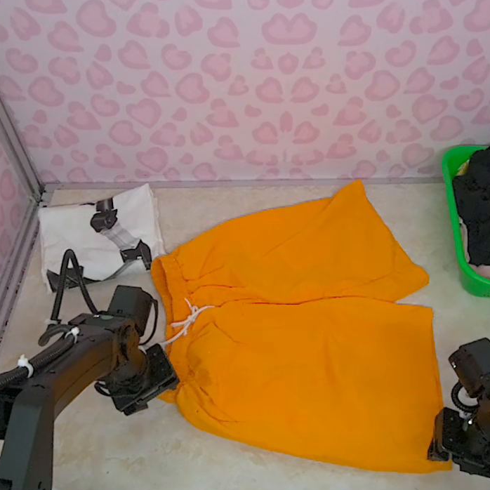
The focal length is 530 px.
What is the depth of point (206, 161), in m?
1.227
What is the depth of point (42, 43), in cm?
99.3
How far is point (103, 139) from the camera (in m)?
1.172
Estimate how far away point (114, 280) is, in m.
1.052
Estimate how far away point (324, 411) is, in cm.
89.8
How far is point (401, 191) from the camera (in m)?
1.229
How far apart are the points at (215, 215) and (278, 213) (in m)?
0.140
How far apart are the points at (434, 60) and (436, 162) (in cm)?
26.1
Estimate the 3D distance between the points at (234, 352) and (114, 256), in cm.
32.7
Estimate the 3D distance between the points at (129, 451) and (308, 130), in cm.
72.9
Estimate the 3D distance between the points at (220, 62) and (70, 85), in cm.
31.1
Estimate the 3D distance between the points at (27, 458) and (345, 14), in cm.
86.3
